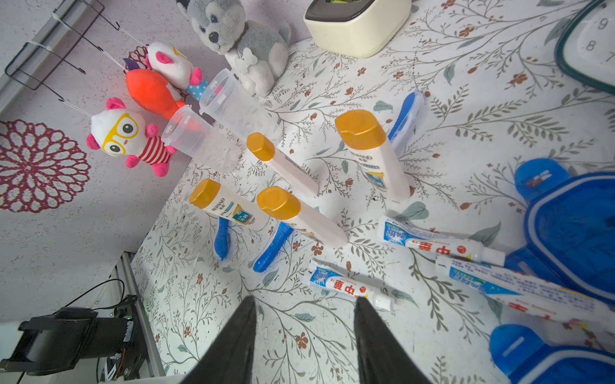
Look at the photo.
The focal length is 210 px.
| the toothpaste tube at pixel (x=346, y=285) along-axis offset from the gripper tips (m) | 0.094 |
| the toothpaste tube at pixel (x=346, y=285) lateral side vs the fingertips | right |
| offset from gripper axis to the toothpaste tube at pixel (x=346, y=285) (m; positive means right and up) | 0.041, -0.095 |
